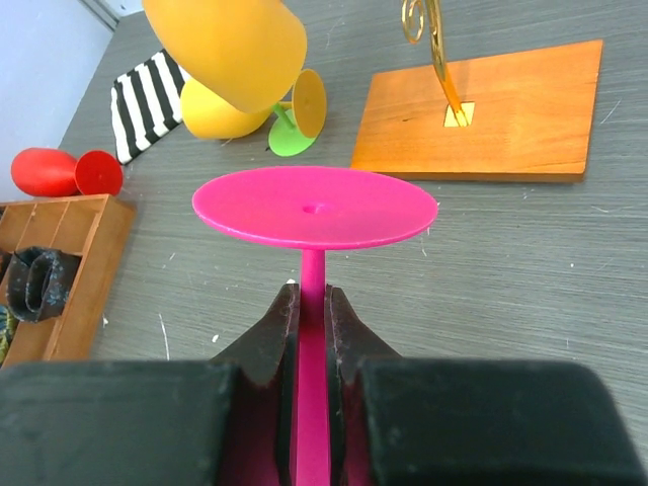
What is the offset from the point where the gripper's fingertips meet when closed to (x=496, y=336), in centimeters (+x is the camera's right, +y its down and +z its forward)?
(14.8, 5.5, 17.4)

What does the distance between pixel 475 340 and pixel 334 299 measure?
0.247m

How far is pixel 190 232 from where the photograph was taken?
516 mm

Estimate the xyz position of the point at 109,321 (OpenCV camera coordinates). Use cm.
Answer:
(-27.6, 9.8, 52.2)

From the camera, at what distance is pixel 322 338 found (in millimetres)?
128

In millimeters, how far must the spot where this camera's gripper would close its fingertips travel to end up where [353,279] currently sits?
249

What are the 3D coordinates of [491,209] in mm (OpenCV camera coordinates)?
(158, -35, 362)

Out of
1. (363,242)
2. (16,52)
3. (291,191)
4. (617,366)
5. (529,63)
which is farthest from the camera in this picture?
(16,52)

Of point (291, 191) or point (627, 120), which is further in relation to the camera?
point (627, 120)

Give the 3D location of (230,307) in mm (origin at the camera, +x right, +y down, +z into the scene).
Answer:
(-99, 67, 447)

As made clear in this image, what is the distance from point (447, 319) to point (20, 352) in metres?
0.541

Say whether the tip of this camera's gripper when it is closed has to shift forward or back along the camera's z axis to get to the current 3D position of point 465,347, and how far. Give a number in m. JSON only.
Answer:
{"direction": "forward", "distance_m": 0.181}

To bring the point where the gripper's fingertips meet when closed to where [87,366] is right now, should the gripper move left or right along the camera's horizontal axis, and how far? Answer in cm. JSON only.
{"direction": "left", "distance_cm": 1.8}

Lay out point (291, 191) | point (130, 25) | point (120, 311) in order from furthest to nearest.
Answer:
point (130, 25) > point (120, 311) > point (291, 191)

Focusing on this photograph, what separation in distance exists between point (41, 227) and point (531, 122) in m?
0.684

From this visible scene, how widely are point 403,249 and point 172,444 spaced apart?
1.202ft

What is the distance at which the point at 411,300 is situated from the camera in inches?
14.31

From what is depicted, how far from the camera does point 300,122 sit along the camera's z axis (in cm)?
44.0

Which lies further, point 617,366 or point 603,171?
point 603,171

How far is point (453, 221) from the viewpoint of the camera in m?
0.373

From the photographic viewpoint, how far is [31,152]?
62.1 centimetres

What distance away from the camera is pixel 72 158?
0.632 meters

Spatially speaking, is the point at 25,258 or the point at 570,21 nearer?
the point at 570,21

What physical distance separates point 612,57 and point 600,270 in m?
0.208

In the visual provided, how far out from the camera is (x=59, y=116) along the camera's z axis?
798 millimetres

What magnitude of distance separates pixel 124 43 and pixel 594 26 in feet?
2.625

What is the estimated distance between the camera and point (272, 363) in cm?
7.6
